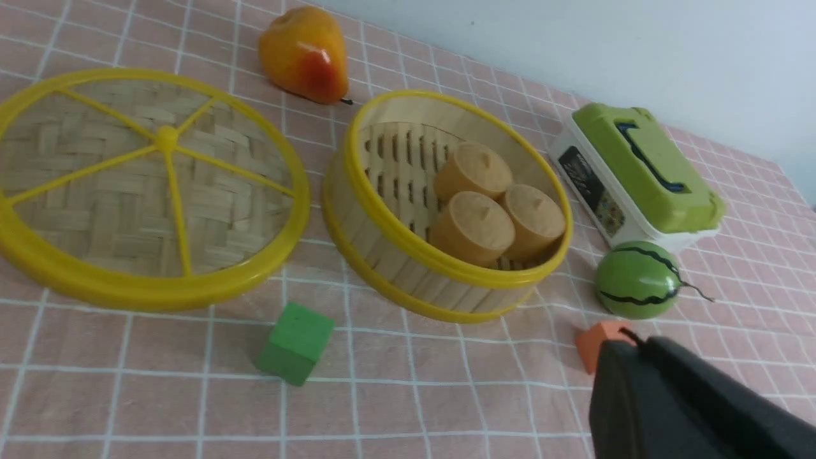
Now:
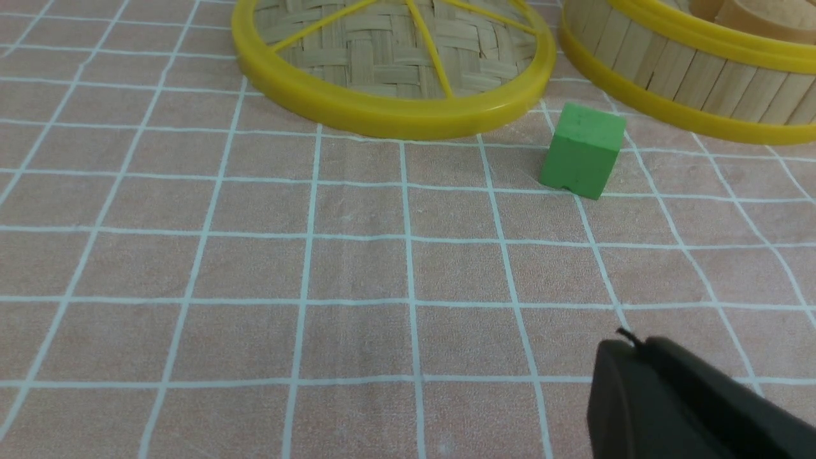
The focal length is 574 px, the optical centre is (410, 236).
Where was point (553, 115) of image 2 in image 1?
[289, 285]
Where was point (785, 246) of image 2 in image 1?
[435, 434]
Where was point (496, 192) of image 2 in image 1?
[210, 379]
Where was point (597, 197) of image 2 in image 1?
[301, 384]
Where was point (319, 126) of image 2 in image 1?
[45, 292]
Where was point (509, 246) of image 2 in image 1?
[205, 443]
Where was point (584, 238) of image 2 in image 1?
[276, 431]
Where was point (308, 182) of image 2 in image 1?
[17, 367]
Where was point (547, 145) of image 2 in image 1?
[273, 321]
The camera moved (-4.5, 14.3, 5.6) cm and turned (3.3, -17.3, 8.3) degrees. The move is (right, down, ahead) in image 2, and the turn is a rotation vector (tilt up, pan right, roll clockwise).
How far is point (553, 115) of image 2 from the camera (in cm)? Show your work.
In image 1: (289, 285)
Lens distortion: small
Without the rotation = (289, 285) rotated by (-3.3, 17.3, -8.3) degrees = (474, 322)
Disparity in y = 322 - 115 = 207 px
Pixels from centre = 322 - 236 = 86 px
Depth = (focal length * move down - pixels from centre * move ahead) / disparity = (574 * 14.3 - 86 * 5.6) / 207 = (8208.2 - 481.6) / 207 = 7726.6 / 207 = 37.3 cm
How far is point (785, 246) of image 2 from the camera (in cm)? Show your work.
In image 1: (435, 434)
Lens distortion: small
Without the rotation = (435, 434) rotated by (-3.3, 17.3, -8.3) degrees = (653, 468)
Disparity in y = 468 - 246 = 222 px
Pixels from centre = 468 - 236 = 232 px
Depth = (focal length * move down - pixels from centre * move ahead) / disparity = (574 * 14.3 - 232 * 5.6) / 222 = (8208.2 - 1299.2) / 222 = 6909 / 222 = 31.1 cm
